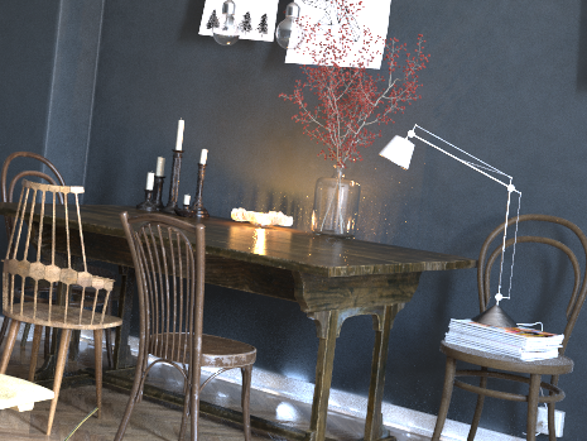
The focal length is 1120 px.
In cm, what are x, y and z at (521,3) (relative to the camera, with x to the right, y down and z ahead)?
(87, -83, 437)

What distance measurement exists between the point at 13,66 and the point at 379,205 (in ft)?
6.61

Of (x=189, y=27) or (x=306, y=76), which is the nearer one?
(x=306, y=76)

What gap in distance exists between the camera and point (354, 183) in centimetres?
445

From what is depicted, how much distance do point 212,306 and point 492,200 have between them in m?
1.41

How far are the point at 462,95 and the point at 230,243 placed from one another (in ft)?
4.20

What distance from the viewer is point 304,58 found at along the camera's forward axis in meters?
4.74

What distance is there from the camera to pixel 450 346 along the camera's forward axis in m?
3.93

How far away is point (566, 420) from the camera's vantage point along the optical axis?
14.1 ft

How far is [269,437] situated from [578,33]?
188cm

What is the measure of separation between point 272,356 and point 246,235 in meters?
0.99

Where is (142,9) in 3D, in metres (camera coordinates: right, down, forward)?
(-0.74, -1.03, 5.38)

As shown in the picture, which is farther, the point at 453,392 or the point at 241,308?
the point at 241,308

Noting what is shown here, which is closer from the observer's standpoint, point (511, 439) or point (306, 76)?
point (511, 439)

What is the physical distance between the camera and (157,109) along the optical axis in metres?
5.32

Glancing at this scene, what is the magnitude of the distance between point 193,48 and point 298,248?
1681 millimetres

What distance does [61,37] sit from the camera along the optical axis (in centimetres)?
529

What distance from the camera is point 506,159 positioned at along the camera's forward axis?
4.40 metres

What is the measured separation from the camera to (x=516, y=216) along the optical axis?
4.26 meters

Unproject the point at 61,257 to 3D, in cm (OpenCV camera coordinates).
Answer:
(-92, 15, 438)

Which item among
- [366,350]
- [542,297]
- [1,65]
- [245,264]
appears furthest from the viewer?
[1,65]

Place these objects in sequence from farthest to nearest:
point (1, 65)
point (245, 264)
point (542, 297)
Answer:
1. point (1, 65)
2. point (542, 297)
3. point (245, 264)

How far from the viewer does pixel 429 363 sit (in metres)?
4.57
